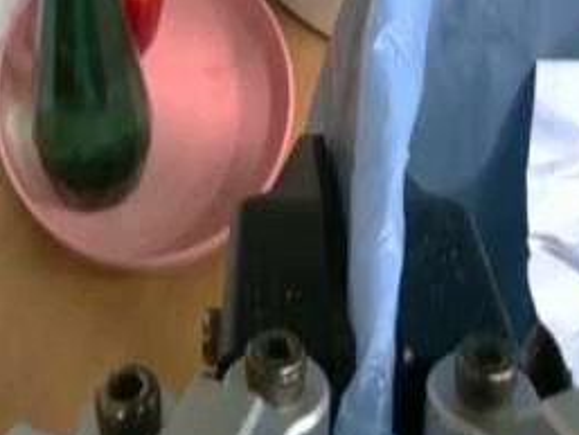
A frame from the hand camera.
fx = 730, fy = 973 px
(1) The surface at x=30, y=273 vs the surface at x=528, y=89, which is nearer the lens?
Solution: The surface at x=528, y=89.
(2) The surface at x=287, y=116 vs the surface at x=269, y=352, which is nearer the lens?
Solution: The surface at x=269, y=352.
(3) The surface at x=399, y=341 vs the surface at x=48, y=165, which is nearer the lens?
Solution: The surface at x=399, y=341.
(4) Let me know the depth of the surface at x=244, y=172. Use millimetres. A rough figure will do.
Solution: 505 mm.
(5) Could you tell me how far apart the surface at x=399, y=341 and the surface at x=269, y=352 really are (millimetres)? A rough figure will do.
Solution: 19 mm.
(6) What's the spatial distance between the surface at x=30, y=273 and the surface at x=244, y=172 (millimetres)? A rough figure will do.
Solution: 150 mm.
